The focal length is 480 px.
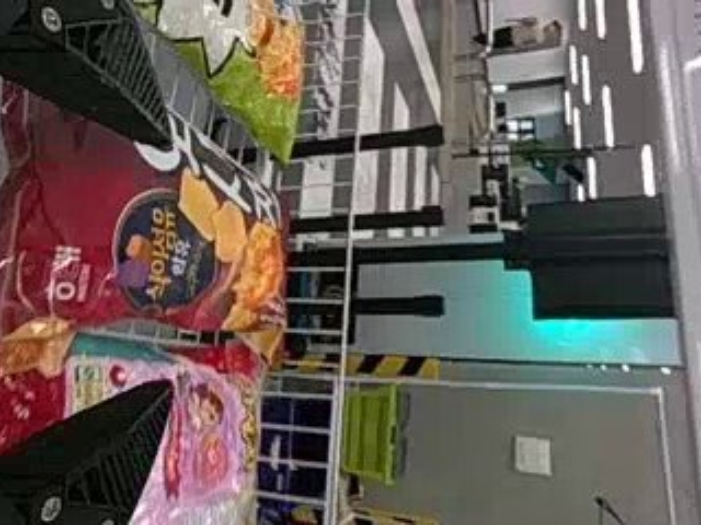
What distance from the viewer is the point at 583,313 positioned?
1.293 metres

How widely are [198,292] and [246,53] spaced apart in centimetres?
17.7

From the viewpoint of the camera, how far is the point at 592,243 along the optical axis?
3.982 ft

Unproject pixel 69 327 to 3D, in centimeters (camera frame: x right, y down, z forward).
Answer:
(-12.7, 2.9, 21.5)

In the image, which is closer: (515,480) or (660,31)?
(660,31)

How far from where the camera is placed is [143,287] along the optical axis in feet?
0.812

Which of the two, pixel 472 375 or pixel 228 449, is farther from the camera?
pixel 472 375

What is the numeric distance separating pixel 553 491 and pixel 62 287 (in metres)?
1.972

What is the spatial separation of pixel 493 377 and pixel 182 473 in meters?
1.893

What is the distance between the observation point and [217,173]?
30.5 cm

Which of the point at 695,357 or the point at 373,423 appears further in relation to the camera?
the point at 373,423

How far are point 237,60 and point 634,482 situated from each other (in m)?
1.954

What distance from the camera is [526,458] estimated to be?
5.944 feet

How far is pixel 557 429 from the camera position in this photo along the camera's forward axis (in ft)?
5.905

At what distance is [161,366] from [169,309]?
0.107 feet

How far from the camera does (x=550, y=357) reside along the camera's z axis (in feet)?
6.301

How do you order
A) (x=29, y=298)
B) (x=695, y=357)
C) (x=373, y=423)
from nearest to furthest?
(x=29, y=298) → (x=695, y=357) → (x=373, y=423)

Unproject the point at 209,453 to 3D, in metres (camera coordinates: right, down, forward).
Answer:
(-0.086, 0.117, 0.292)

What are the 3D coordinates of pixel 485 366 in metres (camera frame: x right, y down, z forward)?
(0.572, 0.442, 2.009)

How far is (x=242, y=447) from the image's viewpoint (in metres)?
0.329

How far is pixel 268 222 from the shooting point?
356mm

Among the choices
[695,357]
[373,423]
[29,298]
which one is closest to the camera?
[29,298]
